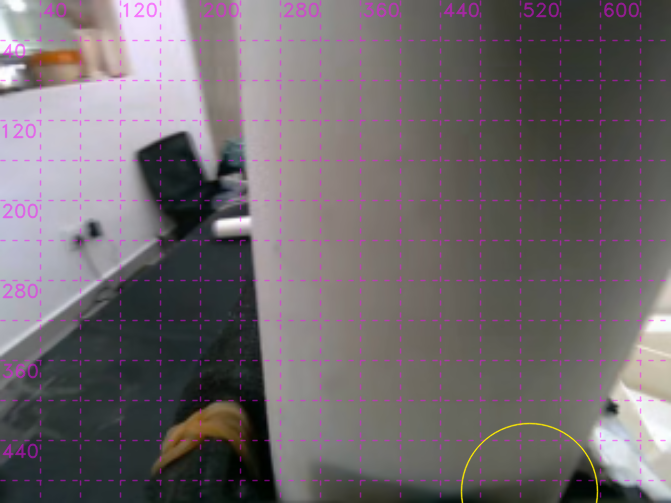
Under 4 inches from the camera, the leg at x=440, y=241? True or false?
True.
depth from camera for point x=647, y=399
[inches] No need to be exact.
11 inches.
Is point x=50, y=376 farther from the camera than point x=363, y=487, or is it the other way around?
Point x=50, y=376.
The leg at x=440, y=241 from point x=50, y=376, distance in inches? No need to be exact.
17 inches.
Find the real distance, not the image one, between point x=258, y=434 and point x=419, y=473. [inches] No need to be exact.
1 inch.
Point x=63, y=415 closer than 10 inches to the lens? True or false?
False.
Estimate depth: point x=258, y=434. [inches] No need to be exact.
3 inches.
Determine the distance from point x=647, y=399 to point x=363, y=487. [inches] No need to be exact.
12 inches.
